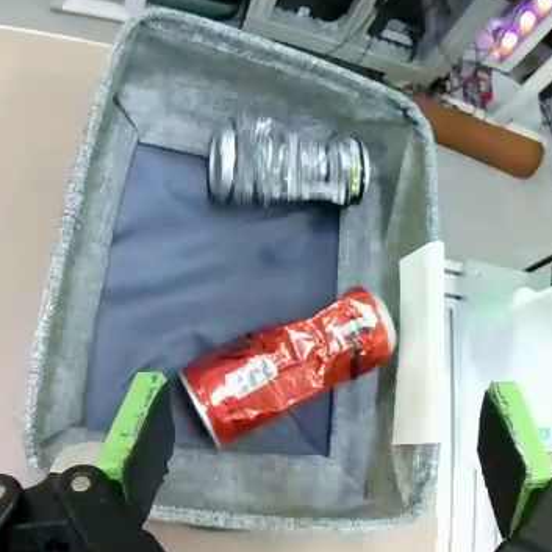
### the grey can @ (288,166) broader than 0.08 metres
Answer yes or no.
no

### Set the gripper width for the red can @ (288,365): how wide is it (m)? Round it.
0.05

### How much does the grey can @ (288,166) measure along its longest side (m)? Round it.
0.12

